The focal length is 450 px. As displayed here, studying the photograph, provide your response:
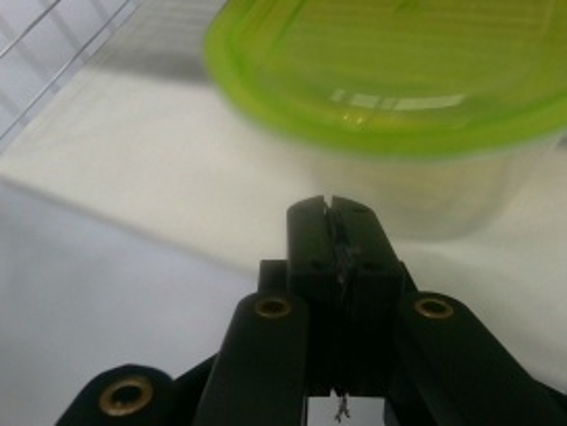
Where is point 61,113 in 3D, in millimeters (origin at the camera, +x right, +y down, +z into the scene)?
(-111, -50, 225)

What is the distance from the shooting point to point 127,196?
18.4 centimetres

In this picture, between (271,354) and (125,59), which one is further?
(125,59)

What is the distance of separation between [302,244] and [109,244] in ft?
0.42

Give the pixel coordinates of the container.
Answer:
(433, 61)

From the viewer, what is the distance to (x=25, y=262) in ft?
0.64

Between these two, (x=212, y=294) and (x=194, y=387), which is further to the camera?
(x=212, y=294)

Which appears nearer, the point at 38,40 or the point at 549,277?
the point at 549,277

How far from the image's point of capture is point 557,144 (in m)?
0.15

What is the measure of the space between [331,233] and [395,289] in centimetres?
2.0

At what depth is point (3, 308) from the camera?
0.602 feet

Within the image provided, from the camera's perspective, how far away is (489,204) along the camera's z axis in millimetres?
145

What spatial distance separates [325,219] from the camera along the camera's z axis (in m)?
0.10

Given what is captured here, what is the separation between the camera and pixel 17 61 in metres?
0.29

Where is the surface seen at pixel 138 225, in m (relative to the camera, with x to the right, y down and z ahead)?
(-0.057, 0.005, 0.175)

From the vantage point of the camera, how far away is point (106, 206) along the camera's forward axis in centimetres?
18.3

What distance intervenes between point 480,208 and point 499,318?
37 millimetres
